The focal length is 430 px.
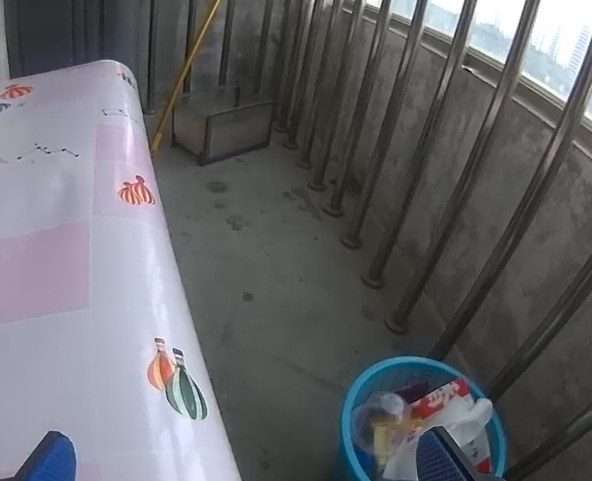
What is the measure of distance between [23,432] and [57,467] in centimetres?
11.6

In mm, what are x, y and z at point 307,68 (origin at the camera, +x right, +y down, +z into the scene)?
(53, -600, 1395)

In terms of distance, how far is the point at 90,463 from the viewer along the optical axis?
0.526 ft

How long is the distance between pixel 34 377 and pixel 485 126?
2.277 ft

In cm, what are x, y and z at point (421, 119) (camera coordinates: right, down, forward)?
(30.4, -29.8, 97.2)

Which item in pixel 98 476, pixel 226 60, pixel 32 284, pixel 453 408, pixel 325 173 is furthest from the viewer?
pixel 226 60

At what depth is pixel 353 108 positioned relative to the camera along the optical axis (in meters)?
1.141

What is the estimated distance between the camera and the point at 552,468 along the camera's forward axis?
58.0 cm

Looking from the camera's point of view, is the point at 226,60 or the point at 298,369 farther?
the point at 226,60

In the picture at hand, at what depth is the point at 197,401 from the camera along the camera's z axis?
21.6 centimetres

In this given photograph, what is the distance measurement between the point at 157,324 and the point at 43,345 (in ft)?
0.235

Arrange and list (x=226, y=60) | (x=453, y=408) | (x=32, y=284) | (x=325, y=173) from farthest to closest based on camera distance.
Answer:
(x=226, y=60), (x=325, y=173), (x=453, y=408), (x=32, y=284)

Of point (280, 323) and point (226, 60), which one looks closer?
point (280, 323)

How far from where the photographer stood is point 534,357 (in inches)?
21.33

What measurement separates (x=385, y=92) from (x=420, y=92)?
0.286ft

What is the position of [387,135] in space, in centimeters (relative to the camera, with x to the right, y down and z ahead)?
(21.2, -24.4, 94.4)

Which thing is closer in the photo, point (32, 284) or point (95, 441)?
point (95, 441)

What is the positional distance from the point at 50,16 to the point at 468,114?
3.355ft

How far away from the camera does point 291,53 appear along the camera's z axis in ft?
4.892

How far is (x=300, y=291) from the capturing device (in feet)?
3.142

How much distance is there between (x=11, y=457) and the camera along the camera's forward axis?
15.1 centimetres

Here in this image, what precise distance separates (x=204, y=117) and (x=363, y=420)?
105.2 centimetres

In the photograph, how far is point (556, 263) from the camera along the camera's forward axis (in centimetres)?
64.5
